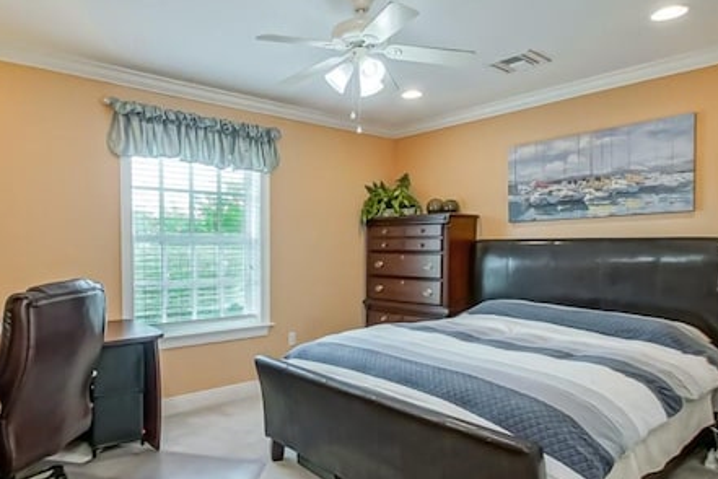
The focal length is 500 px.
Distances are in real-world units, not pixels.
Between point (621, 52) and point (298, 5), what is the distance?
2.22m

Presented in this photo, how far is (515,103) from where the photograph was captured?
4.48 m

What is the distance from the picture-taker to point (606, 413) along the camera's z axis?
82.7 inches

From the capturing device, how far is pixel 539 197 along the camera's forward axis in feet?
14.3

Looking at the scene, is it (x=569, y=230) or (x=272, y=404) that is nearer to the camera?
(x=272, y=404)

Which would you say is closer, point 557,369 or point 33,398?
point 33,398

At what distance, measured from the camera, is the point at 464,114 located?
4851 millimetres

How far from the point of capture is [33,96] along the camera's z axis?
10.2 ft

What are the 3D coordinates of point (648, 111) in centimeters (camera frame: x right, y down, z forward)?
(206, -91, 381)

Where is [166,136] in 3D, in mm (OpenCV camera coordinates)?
(-1466, -783, 3677)

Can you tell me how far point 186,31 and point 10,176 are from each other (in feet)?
4.80

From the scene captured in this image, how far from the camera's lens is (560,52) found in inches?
137

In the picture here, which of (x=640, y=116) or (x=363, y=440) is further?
(x=640, y=116)

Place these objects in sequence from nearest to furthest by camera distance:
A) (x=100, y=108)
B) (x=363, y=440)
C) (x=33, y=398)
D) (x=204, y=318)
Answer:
(x=33, y=398) < (x=363, y=440) < (x=100, y=108) < (x=204, y=318)

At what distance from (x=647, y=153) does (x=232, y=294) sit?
337 centimetres

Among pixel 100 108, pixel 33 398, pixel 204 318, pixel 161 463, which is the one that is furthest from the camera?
pixel 204 318

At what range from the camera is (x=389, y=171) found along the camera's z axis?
5505 mm

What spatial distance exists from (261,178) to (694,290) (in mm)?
3284

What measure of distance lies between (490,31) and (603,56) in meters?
0.98

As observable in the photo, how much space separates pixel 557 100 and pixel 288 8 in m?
2.55

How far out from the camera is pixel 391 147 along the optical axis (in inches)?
218

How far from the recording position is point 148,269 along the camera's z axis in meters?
3.70

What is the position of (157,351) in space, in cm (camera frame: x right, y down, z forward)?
(-128, 71, 303)
